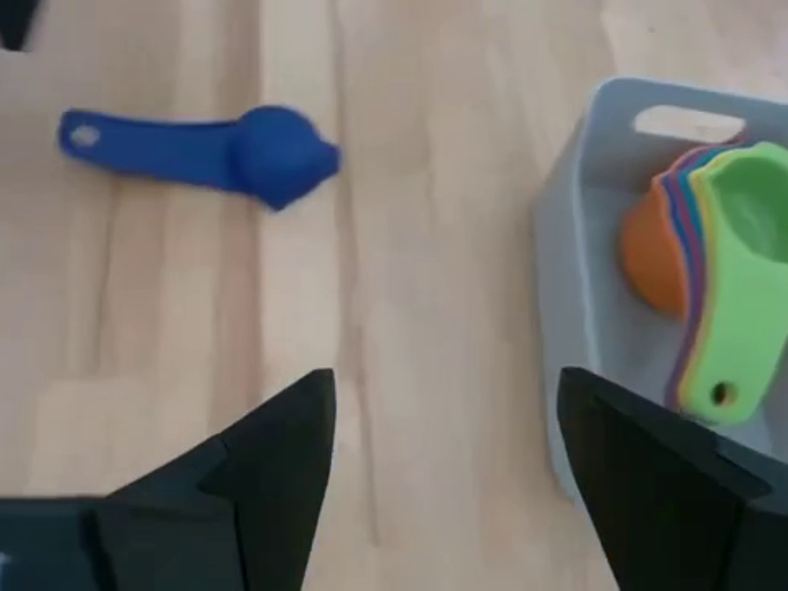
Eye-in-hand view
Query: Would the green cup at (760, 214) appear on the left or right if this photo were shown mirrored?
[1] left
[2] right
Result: 1
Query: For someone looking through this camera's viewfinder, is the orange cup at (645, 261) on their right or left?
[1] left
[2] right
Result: 2
